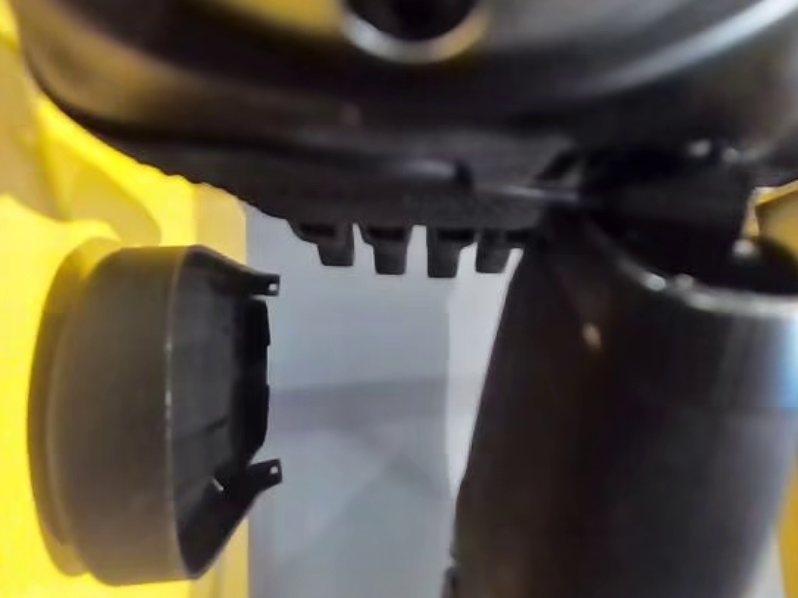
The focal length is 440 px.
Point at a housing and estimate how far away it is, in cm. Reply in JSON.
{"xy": [153, 415], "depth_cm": 14.5}
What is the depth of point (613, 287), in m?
0.053
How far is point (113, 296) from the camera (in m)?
0.159
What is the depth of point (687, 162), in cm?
5.1
